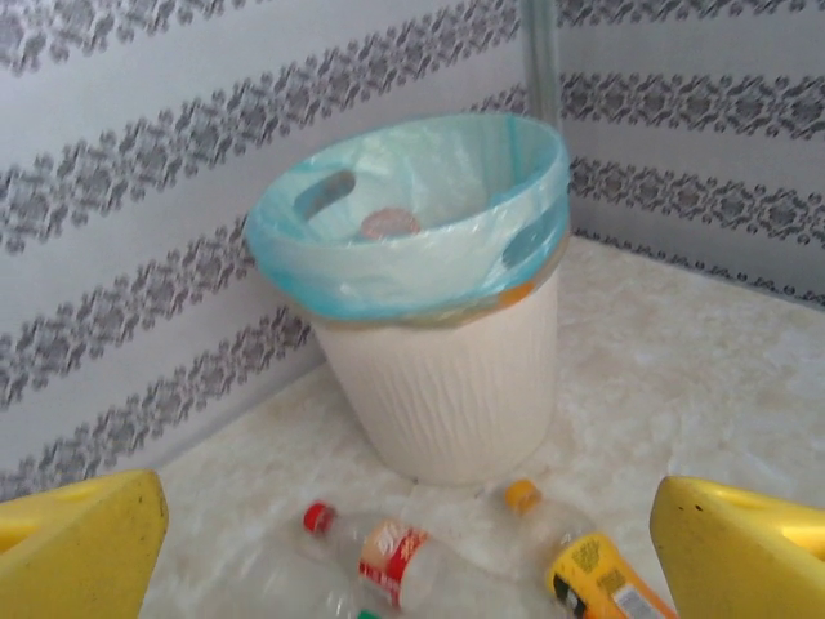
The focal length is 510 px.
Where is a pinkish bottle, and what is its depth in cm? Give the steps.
Location: (389, 223)
Edges: (361, 227), (416, 218)
Apparent size = sqrt((416 - 361)^2 + (227 - 218)^2) = 56 px
Actual size ≈ 6.1 cm
Depth = focal length * actual size / apparent size = 510 * 6.1 / 56 = 55.6 cm
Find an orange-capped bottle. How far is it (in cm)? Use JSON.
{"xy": [587, 570], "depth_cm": 36.6}
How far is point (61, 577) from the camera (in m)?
0.07
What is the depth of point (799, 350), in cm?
55.3
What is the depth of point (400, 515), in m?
0.51
